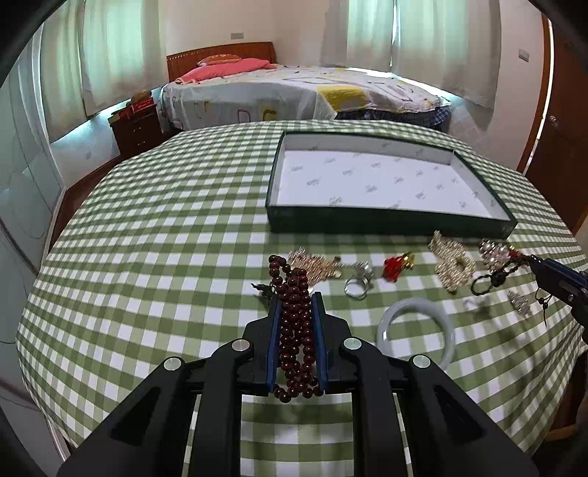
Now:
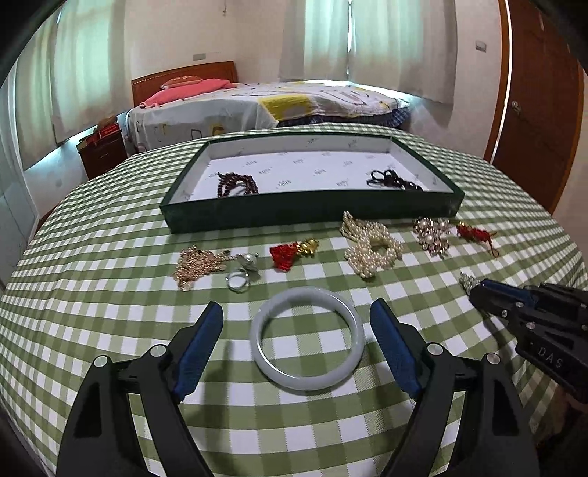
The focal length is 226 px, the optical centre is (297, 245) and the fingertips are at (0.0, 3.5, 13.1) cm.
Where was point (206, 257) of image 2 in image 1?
[321, 263]
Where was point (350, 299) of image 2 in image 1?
[443, 308]
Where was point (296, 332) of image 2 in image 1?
[407, 336]
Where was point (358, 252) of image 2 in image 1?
[447, 269]
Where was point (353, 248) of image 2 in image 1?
[442, 265]
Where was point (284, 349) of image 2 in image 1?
[400, 349]
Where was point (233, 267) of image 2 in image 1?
[347, 274]
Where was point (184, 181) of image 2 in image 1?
[275, 175]
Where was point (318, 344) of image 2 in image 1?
[423, 345]
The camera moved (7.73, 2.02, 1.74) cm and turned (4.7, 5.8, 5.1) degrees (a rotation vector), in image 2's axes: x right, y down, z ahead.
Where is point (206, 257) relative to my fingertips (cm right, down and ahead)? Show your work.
Match in image 1: (321, 263)
Lens distortion: small
With the camera's turn undone = (321, 263) rotated by (-4.7, -5.8, -5.1) degrees = (301, 280)
Disparity in x = 301 - 206 = 95 px
Pixels from centre = 301 - 297 = 4 px
Depth = (focal length * move right - pixels from centre * move ahead) / disparity = (226 * 7.73 - 4 * 1.74) / 95 = (1746.98 - 6.96) / 95 = 1740.02 / 95 = 18.3 cm
Right of the camera ~ -7.8 cm
Down from the camera ~ 1.0 cm
Offset = (right, down, depth) - fingertips = (-7.8, 1.0, 18.3) - (0.0, 3.5, 13.1) = (-7.8, -2.5, 5.2) cm
Is that point where the fingertips would close? no
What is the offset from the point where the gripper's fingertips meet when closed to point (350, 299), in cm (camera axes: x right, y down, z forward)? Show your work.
Match in image 1: (443, 308)
Lens distortion: too large to triangulate
Estimated depth ~ 15.1 cm
Right of the camera ~ 3.7 cm
Down from the camera ~ 3.7 cm
Offset = (right, down, depth) - fingertips = (3.7, 3.7, 15.1) - (0.0, 3.5, 13.1) = (3.7, 0.2, 2.0) cm
Is that point where the fingertips would close? no
